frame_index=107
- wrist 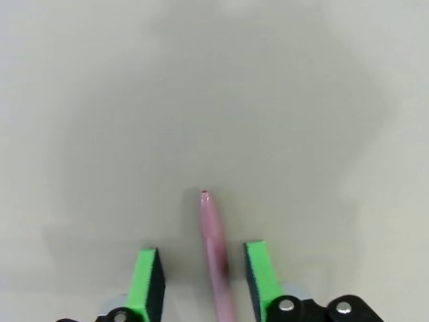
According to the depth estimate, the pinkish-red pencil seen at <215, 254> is 15.0 cm from the camera.
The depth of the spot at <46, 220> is 15.0 cm.
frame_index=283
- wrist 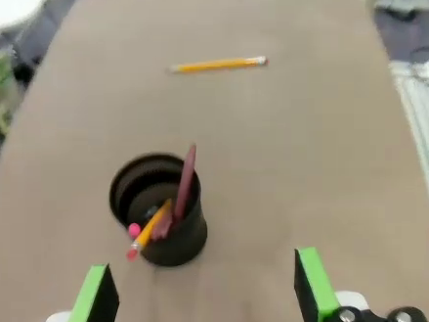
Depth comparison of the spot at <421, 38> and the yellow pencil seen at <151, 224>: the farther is the spot at <421, 38>.
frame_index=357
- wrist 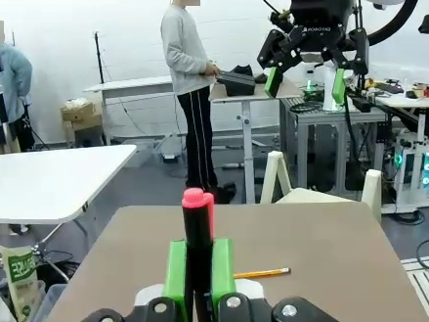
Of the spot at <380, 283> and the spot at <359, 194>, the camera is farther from the spot at <359, 194>.
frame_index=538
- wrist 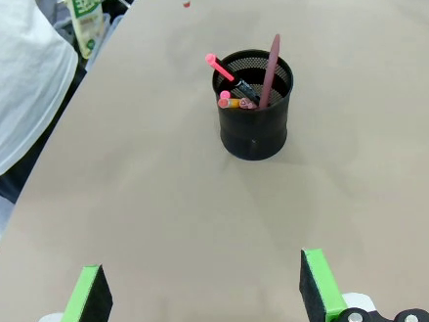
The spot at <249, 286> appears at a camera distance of 35.2 cm.
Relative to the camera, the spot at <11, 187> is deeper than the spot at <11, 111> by 9.4 cm.
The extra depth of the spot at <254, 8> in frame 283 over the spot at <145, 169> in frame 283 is 28.9 cm.
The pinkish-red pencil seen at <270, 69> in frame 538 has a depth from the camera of 32.7 cm.
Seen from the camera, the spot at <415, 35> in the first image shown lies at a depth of 11.8 cm.
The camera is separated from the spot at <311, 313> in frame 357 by 9.8 cm.
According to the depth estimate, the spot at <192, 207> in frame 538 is 40.2 cm from the camera.
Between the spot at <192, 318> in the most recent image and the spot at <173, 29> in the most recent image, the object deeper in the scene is the spot at <173, 29> in the most recent image.
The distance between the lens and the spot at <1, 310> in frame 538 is 35.8 cm.
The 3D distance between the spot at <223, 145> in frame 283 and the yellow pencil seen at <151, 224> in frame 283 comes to 19.4 cm.
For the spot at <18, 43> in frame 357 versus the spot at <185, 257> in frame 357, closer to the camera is the spot at <185, 257> in frame 357.
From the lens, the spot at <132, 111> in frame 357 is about 426.1 cm away.
